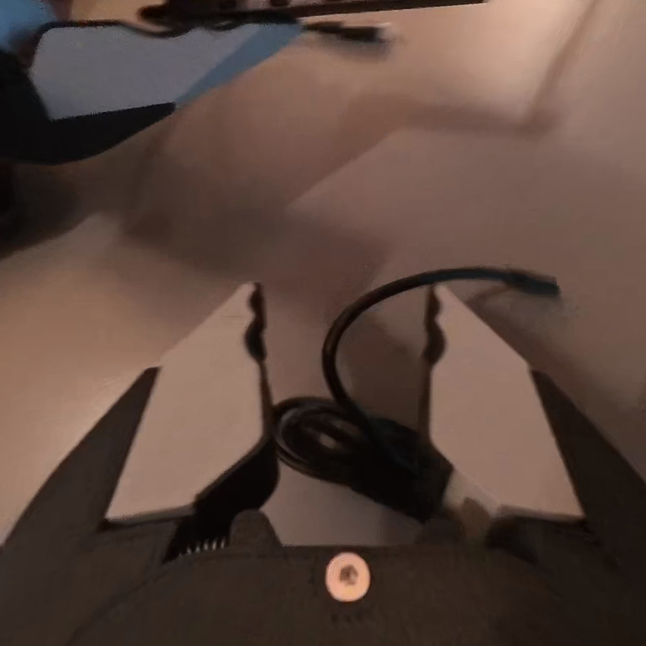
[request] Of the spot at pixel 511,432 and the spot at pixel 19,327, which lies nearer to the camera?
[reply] The spot at pixel 511,432
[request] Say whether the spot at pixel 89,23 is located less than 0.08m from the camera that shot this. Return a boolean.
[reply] False
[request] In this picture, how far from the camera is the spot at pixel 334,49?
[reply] 0.223m
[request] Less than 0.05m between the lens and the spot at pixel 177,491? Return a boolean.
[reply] False
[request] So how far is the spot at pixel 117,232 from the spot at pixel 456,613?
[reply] 0.226m
